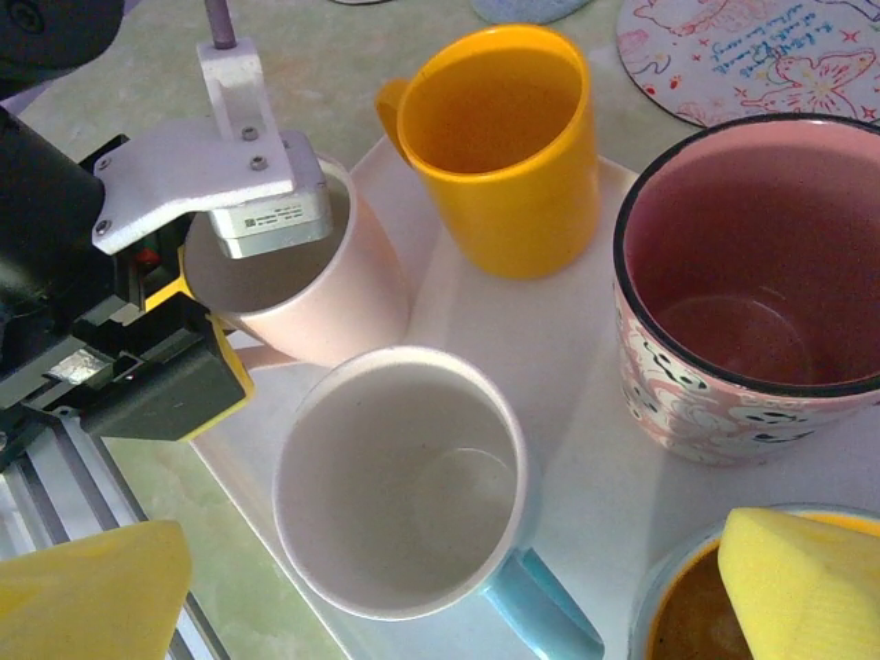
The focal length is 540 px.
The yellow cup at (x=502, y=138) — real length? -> 4.5 inches
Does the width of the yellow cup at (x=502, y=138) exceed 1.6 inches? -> yes
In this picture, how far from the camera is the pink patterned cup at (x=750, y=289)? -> 9.3 inches
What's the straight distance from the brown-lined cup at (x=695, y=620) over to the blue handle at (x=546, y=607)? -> 3.8 inches
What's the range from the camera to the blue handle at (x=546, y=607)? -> 5.8 inches
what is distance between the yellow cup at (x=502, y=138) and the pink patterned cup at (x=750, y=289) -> 5.7 inches
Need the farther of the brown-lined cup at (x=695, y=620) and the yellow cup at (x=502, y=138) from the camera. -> the yellow cup
